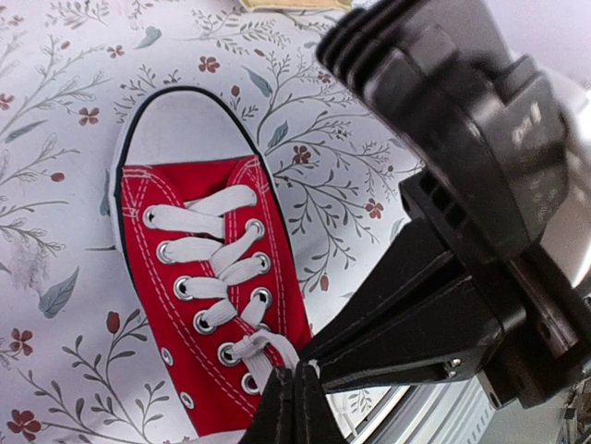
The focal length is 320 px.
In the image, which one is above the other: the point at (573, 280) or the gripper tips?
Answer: the point at (573, 280)
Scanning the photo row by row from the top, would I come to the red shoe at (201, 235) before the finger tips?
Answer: yes
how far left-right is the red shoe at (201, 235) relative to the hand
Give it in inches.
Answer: 1.6 in to the left
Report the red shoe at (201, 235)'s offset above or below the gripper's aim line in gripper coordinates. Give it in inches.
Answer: 0.9 in up
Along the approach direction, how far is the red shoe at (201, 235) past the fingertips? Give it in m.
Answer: roughly 0.053 m
